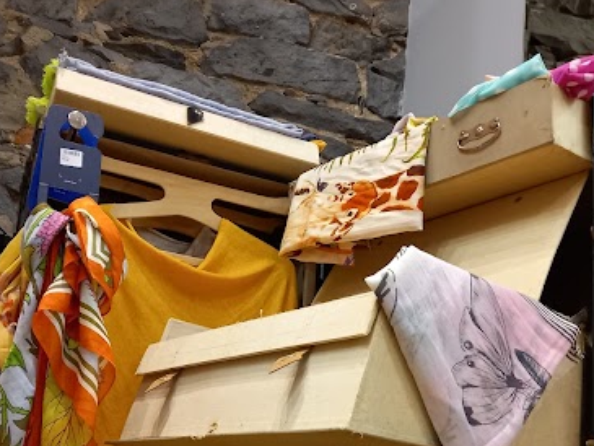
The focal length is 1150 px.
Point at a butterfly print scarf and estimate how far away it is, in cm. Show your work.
Pixel: (472, 354)
Opposite edges: (409, 248), (518, 433)
Apparent size = √((518 - 409)² + (433 - 248)²) = 215 px
Physical size ≈ 27.3 cm
Depth = focal length × physical size / apparent size = 1150 × 27.3 / 215 = 146.0 cm
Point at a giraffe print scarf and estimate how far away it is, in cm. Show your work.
Pixel: (358, 197)
Opposite edges: (283, 254), (433, 119)
Apparent size = √((433 - 283)² + (254 - 119)²) = 202 px
Physical size ≈ 33.8 cm
Depth = focal length × physical size / apparent size = 1150 × 33.8 / 202 = 192.4 cm
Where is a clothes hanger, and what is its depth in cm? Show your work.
Pixel: (186, 197)
Opposite edges: (104, 170), (287, 210)
Apparent size = √((287 - 104)² + (210 - 170)²) = 187 px
Physical size ≈ 33.7 cm
Depth = focal length × physical size / apparent size = 1150 × 33.7 / 187 = 207.2 cm
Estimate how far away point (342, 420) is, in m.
1.370
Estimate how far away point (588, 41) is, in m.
2.602
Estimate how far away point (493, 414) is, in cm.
146.1
